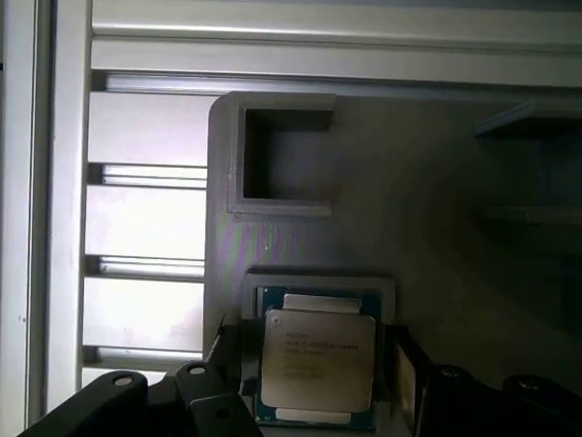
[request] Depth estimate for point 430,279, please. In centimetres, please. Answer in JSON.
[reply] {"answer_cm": 16.6}
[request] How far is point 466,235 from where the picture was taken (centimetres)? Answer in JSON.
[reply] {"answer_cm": 16.5}
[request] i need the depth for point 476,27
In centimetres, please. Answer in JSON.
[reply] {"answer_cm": 16.8}
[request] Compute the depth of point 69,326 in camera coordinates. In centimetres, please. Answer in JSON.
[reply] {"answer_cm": 17.4}
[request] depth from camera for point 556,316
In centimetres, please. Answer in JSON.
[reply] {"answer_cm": 16.7}
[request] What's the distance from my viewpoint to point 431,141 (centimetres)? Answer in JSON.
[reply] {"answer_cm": 16.4}
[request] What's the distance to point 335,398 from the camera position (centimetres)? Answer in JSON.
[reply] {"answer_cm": 15.8}
